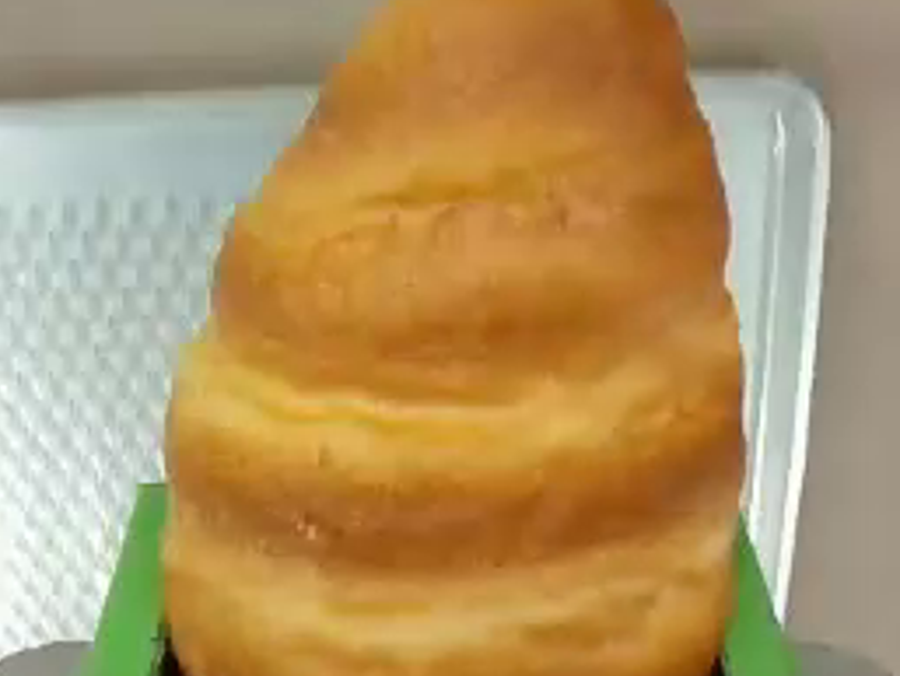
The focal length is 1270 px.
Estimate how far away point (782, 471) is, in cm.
31.9
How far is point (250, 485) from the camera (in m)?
0.107
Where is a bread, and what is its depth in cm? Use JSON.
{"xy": [457, 411], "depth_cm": 10.4}
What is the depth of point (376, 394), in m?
0.105
